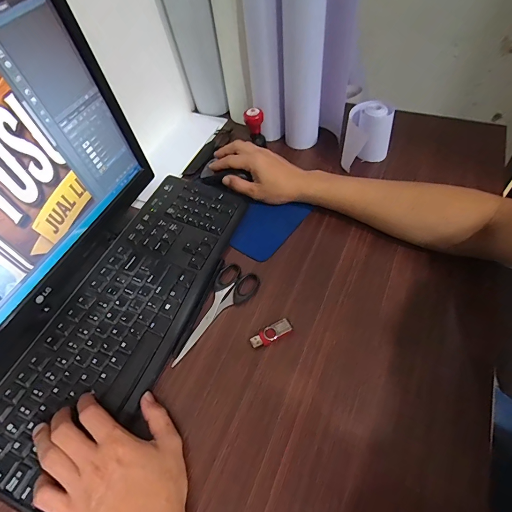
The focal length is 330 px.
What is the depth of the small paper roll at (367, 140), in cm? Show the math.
Edge pixels: (361, 102), (349, 172)
True size parallel to the image plane: about 11.7 cm
Apparent size = sqrt((361 - 349)^2 + (172 - 102)^2) = 71 px
Depth = focal length * true size / apparent size = 330 * 11.7 / 71 = 54.4 cm
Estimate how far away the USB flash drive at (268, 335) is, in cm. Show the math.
Edge pixels: (251, 346), (290, 322)
True size parallel to the image plane: about 5.5 cm
Apparent size = sqrt((290 - 251)^2 + (346 - 322)^2) = 46 px
Depth = focal length * true size / apparent size = 330 * 5.5 / 46 = 39.5 cm
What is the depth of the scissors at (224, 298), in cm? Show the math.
Edge pixels: (171, 364), (259, 284)
True size parallel to the image plane: about 15.4 cm
Apparent size = sqrt((259 - 171)^2 + (364 - 284)^2) = 119 px
Depth = focal length * true size / apparent size = 330 * 15.4 / 119 = 42.7 cm
